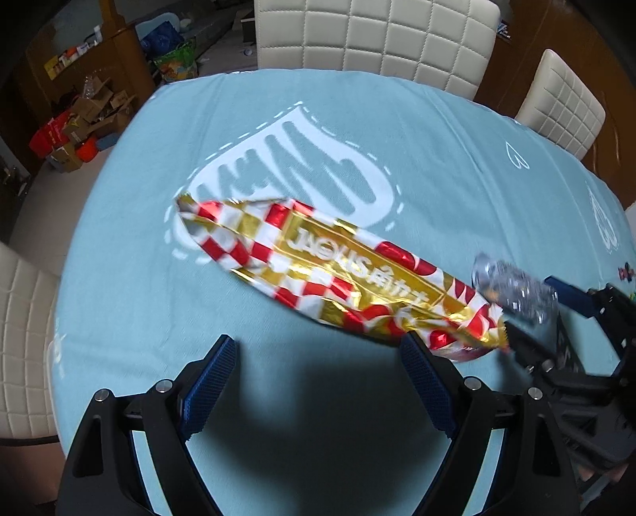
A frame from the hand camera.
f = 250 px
nearer the camera, pixel [352, 317] or the light blue-green cloth located at [278, 119] - pixel [352, 317]
Distance (pixel [177, 164], the light blue-green cloth located at [278, 119]) - 9.7 centimetres
pixel [431, 292] camera range - 12.2 centimetres
estimated depth of pixel [287, 321] - 13.0 centimetres
pixel [177, 164] range from camera - 16.5 centimetres
Euclidean distance pixel [345, 195] to pixel [496, 251] - 12.8 centimetres
pixel [380, 305] observed depth - 12.1 centimetres
distance from pixel [287, 321] to pixel [352, 317] - 3.6 centimetres
